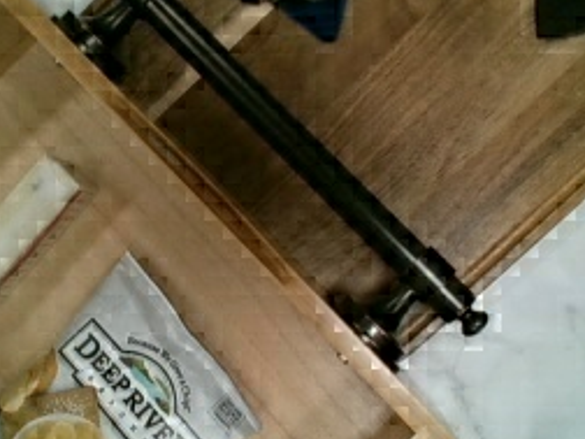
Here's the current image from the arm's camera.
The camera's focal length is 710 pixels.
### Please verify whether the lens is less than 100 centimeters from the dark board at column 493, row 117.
Yes.

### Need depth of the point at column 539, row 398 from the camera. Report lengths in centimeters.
About 44.7 centimeters.

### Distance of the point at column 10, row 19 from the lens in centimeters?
About 42.2 centimeters.

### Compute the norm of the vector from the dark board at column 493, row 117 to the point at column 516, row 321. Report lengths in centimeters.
About 12.9 centimeters.

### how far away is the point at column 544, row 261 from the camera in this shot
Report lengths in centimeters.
About 45.0 centimeters.

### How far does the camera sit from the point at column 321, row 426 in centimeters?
About 43.1 centimeters.

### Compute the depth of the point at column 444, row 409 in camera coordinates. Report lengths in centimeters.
About 45.3 centimeters.

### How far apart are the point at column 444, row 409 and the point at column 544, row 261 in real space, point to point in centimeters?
About 11.3 centimeters.

